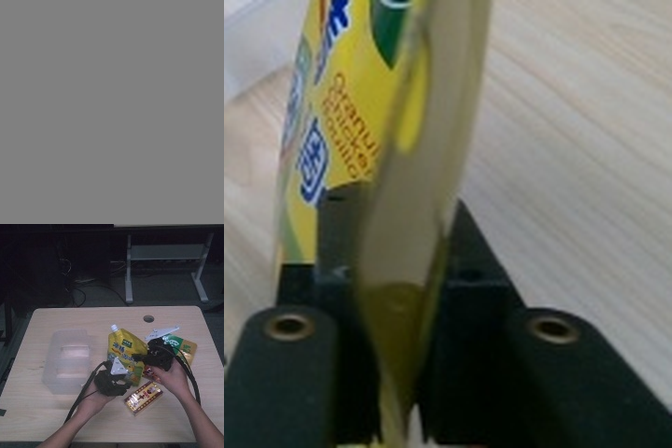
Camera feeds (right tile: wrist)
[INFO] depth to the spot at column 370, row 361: 0.077 metres
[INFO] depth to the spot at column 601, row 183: 0.255 metres
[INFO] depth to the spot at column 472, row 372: 0.078 metres
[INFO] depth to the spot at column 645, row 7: 0.307 metres
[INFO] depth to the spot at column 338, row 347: 0.067 metres
